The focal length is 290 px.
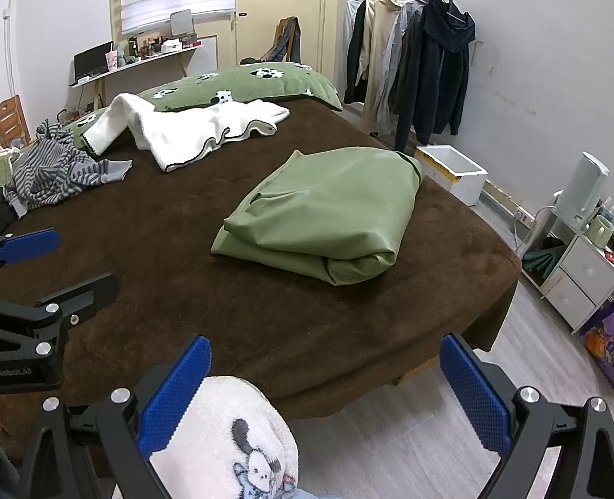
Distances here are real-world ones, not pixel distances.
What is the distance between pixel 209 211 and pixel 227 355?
0.322 meters

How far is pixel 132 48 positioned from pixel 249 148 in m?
1.965

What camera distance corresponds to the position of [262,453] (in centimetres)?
19.0

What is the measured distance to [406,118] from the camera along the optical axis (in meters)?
1.199

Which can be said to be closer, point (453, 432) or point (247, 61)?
point (453, 432)

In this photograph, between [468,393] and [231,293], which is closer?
[468,393]

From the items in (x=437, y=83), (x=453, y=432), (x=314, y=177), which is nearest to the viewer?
(x=314, y=177)

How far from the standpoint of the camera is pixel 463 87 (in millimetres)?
1205

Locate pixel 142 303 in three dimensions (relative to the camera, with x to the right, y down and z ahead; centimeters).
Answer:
(-25.1, 8.1, 37.8)

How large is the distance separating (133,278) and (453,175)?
1.287 metres

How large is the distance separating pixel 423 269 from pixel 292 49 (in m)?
2.124

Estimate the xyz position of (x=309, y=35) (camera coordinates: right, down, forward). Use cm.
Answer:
(-0.8, -198.8, 211.3)

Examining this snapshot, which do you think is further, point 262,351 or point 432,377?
point 432,377

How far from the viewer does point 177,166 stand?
0.694m

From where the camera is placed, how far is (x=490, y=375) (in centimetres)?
7.1

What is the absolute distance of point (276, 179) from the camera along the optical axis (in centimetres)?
50.7

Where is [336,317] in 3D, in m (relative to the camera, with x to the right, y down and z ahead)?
(0.038, 0.088, 0.361)

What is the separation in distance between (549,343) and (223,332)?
1111mm

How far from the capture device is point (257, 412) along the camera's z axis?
219mm

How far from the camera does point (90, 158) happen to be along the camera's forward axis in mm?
719

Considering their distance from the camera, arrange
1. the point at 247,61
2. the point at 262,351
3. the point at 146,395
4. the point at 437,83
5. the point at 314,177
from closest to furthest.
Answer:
the point at 146,395, the point at 262,351, the point at 314,177, the point at 437,83, the point at 247,61

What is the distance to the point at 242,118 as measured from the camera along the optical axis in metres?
0.841

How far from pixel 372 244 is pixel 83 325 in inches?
18.06
